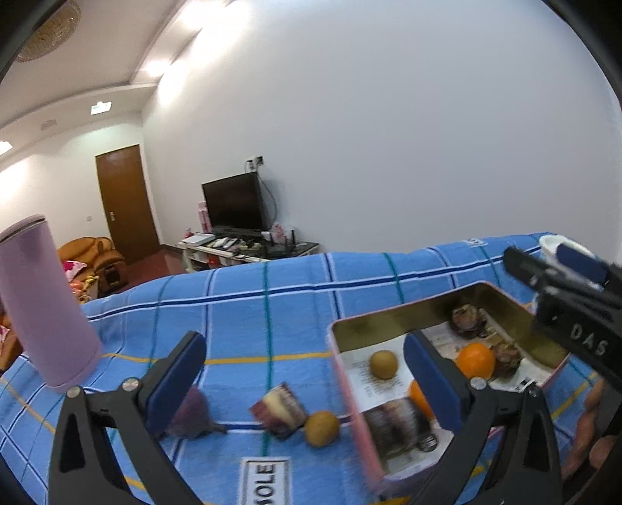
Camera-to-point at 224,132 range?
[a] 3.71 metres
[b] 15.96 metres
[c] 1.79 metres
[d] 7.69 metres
[c] 1.79 metres
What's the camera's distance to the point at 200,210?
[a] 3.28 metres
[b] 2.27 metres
[b] 2.27 metres
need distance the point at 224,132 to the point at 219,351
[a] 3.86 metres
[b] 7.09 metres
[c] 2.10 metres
[c] 2.10 metres
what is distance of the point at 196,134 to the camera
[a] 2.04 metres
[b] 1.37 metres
[a] 2.04 metres
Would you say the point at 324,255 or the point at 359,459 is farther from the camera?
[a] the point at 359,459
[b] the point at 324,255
[b] the point at 324,255
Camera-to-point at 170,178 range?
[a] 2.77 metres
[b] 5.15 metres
[a] 2.77 metres
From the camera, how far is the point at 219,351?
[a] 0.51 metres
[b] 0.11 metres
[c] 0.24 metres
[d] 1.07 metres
[c] 0.24 metres
